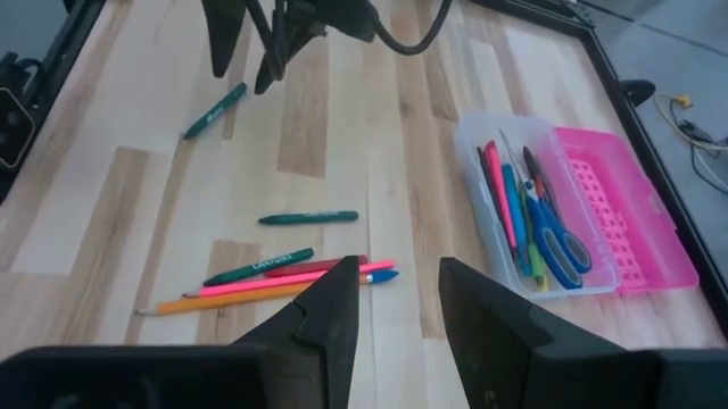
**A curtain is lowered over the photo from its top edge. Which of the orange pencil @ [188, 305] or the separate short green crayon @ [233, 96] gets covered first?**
the separate short green crayon

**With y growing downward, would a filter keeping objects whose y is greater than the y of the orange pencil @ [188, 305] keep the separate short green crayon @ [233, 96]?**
no

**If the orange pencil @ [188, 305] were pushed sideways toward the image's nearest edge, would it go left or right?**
left

